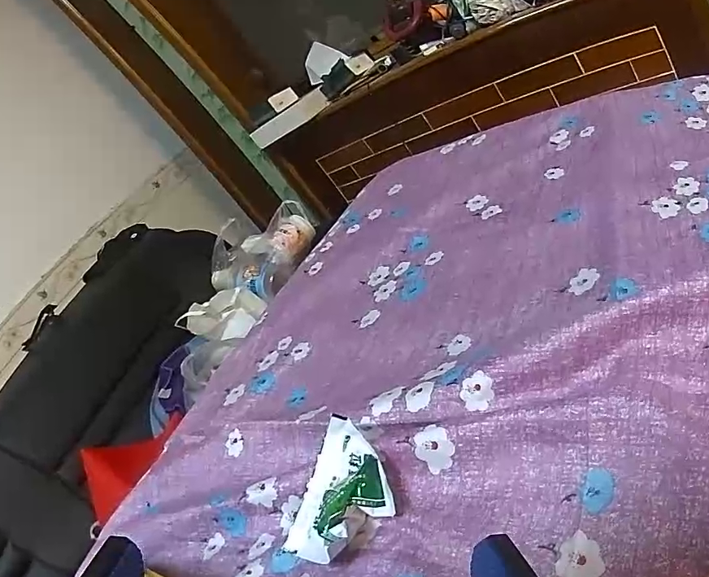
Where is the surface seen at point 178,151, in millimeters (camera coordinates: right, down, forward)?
(-639, -542, 1776)

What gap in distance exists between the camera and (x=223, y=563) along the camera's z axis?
0.269 meters

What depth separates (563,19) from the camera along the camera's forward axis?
0.866 m

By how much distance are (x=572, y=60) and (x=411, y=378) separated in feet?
3.003

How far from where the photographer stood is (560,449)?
203 millimetres

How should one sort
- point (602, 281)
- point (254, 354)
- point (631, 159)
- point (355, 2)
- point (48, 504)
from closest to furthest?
point (602, 281)
point (631, 159)
point (254, 354)
point (48, 504)
point (355, 2)

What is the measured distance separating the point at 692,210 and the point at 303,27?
4.287ft

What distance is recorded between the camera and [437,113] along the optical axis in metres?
1.133

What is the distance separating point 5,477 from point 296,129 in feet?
3.813

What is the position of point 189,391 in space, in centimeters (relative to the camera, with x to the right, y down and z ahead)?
(-36.1, 21.9, 104.3)

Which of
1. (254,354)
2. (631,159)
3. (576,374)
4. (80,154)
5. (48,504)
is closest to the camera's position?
(576,374)

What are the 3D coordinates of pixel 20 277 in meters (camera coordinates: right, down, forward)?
(-0.975, -0.087, 1.260)

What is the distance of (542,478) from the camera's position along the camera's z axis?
20.2 cm

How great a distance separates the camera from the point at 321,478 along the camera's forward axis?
0.260 m

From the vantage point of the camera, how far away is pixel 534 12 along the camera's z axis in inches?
34.38

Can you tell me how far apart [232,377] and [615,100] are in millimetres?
495

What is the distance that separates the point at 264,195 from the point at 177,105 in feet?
1.438

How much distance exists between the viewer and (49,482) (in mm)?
942

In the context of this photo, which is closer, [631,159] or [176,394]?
[631,159]

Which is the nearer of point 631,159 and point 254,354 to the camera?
point 631,159

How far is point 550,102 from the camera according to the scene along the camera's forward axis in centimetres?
98.4

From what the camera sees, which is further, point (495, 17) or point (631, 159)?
point (495, 17)

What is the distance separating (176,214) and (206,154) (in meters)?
0.265
